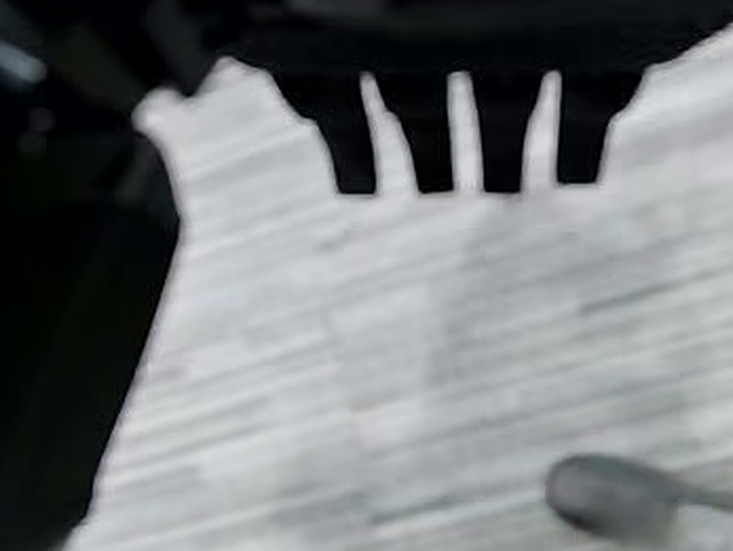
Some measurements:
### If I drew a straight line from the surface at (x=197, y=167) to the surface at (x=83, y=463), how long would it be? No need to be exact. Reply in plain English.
A string stretched from the surface at (x=197, y=167) to the surface at (x=83, y=463) would measure 66 cm.

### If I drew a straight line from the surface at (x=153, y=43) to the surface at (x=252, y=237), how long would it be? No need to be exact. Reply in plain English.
A string stretched from the surface at (x=153, y=43) to the surface at (x=252, y=237) would measure 63 cm.

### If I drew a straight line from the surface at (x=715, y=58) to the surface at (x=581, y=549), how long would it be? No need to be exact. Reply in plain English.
A string stretched from the surface at (x=715, y=58) to the surface at (x=581, y=549) would measure 46 cm.

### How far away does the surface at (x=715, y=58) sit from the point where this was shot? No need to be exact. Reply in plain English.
The z-distance from the camera to the surface at (x=715, y=58) is 51 cm.

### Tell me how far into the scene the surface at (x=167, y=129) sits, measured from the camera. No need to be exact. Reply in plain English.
Looking through the camera, the surface at (x=167, y=129) is about 72 cm away.

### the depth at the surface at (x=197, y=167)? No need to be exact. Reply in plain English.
From where the picture was taken, the surface at (x=197, y=167) is about 71 cm away.

